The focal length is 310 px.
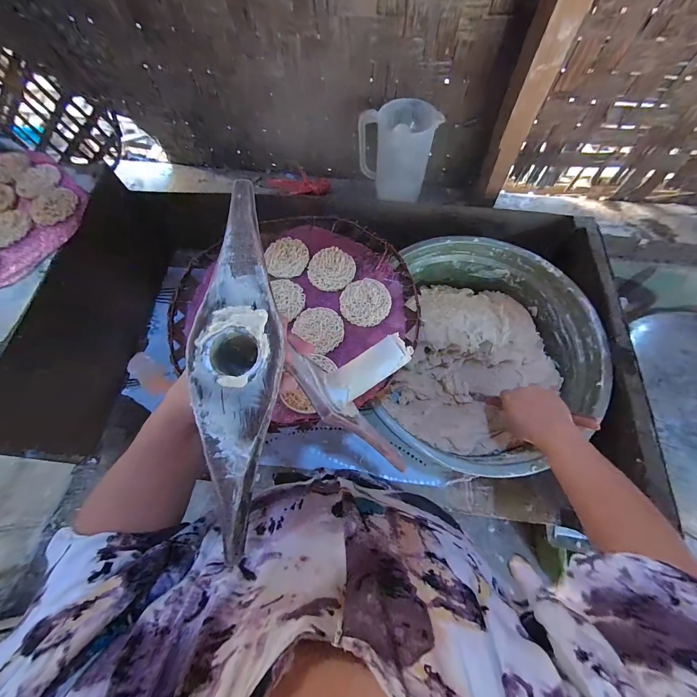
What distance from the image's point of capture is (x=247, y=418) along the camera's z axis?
0.694 ft

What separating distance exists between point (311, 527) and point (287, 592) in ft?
0.199

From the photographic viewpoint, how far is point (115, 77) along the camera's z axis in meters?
0.639

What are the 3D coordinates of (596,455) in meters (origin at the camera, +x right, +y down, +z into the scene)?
(0.298, 0.128, 0.372)

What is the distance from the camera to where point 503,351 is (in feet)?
1.890

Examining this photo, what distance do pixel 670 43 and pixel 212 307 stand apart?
788mm

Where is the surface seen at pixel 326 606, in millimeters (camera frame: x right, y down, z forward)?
(-15, 183, 219)

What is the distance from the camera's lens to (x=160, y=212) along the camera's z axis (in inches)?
29.69

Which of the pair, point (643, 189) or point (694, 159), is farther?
point (643, 189)

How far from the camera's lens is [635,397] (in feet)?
1.466

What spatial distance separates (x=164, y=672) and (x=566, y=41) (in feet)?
2.502

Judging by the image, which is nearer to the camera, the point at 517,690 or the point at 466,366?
the point at 517,690

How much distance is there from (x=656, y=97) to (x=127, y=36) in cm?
95.4

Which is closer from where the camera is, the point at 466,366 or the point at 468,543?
the point at 468,543

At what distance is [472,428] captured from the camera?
53.8cm

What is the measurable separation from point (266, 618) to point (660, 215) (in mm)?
1058

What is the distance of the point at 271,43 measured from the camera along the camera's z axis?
531 mm

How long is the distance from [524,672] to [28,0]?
1.101m

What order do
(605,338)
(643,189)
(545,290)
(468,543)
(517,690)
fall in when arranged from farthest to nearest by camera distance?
(643,189) > (545,290) > (605,338) > (468,543) > (517,690)

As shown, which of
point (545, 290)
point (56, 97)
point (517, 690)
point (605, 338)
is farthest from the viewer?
point (56, 97)

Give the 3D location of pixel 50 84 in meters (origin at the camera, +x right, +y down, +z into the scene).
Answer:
(-0.618, -0.547, 0.640)

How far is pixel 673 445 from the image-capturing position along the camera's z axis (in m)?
0.512

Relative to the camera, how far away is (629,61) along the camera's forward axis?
0.507m
